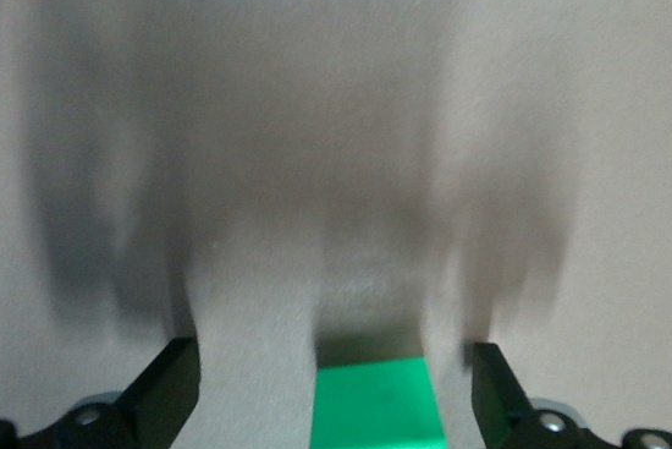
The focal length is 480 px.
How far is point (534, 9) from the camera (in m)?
0.122
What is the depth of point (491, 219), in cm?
13.7
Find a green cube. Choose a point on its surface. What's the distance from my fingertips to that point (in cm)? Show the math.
Where the fingertips would meet: pixel (335, 372), depth: about 16.4 cm
Green cube: pixel (376, 420), depth: about 11.7 cm
Ahead = object depth - fingertip depth = 11.7 - 16.4 = -4.7 cm
Right of the fingertips: about 1.3 cm
Down from the fingertips: about -0.6 cm
Total distance = sqrt(ahead^2 + right^2 + down^2) = sqrt((-4.7)^2 + 1.3^2 + (-0.6)^2) = 4.9 cm
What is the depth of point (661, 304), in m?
0.145
